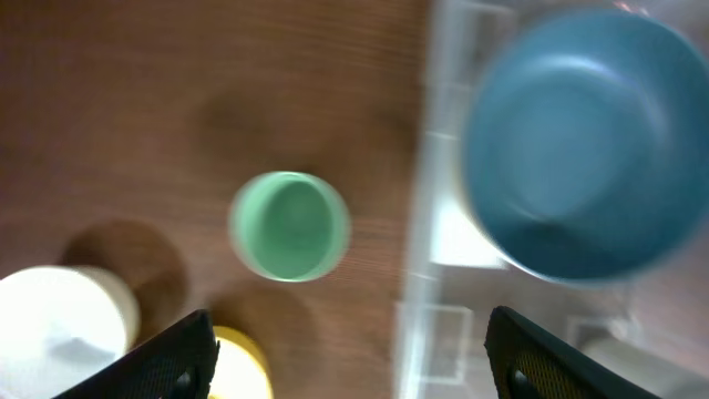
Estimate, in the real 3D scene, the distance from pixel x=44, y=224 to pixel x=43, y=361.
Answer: 124 millimeters
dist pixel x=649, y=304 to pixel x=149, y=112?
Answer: 517 millimeters
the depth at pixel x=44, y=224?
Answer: 329 millimeters
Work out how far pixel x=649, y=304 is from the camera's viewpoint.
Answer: 355 millimeters
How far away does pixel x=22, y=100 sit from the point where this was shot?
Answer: 321 millimeters
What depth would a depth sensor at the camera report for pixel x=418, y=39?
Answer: 330 millimeters
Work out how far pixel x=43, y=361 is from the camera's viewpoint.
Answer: 323 millimeters
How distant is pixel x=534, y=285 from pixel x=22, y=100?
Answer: 505 millimeters
